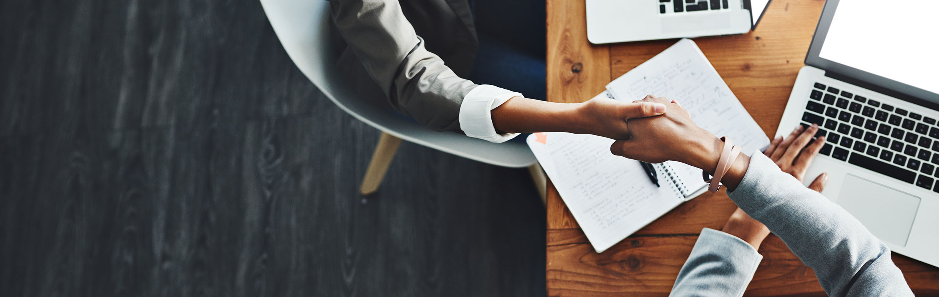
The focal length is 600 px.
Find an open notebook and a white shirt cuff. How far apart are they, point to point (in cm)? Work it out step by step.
Open notebook: at (623, 178), depth ≈ 84.6 cm
White shirt cuff: at (482, 112), depth ≈ 76.3 cm
Offset in the image plane ≈ 21.9 cm
Depth offset = 84.6 − 76.3 = 8.3 cm
Total distance = √(offset in the image plane² + depth offset²) = √(21.9² + 8.3²) = 23.4 cm
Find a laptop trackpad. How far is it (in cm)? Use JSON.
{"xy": [879, 208], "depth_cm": 80.8}
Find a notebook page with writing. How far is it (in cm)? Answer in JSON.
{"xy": [695, 98], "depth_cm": 86.3}
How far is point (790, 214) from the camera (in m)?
0.744
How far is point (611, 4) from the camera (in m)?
0.887
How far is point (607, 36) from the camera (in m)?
0.885
